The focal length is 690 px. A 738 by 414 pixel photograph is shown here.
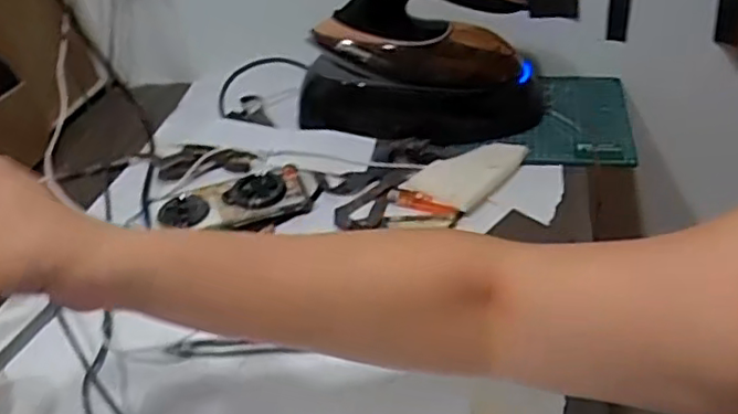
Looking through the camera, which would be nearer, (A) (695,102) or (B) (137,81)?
(A) (695,102)

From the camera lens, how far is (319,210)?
30.14 inches

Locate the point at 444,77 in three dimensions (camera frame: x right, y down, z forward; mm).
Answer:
(91, -155, 813)

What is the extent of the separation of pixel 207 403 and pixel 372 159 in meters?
0.350

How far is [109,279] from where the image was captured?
38.4cm

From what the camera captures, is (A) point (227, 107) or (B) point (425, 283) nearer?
(B) point (425, 283)

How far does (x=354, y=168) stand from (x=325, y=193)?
5.5 cm

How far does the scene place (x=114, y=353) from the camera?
2.012 feet

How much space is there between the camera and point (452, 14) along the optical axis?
2.685ft

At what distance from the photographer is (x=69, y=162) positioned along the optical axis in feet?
3.124

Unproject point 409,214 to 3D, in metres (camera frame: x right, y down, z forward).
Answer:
(0.044, 0.007, 0.733)

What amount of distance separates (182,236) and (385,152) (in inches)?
17.31

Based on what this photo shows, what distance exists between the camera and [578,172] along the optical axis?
769mm

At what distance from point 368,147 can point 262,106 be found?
23.6 centimetres

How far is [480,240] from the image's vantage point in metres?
0.414

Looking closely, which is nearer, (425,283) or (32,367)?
(425,283)

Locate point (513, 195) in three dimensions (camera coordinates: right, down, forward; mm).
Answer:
(154, -13, 731)

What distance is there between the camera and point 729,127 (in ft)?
2.987

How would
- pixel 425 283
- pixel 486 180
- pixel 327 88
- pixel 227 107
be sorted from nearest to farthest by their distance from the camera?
pixel 425 283 < pixel 486 180 < pixel 327 88 < pixel 227 107

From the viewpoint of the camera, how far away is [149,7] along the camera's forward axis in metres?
1.010

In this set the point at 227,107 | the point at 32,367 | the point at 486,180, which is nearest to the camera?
the point at 32,367

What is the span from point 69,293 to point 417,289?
187 millimetres

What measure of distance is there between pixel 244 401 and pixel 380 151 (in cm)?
34.8
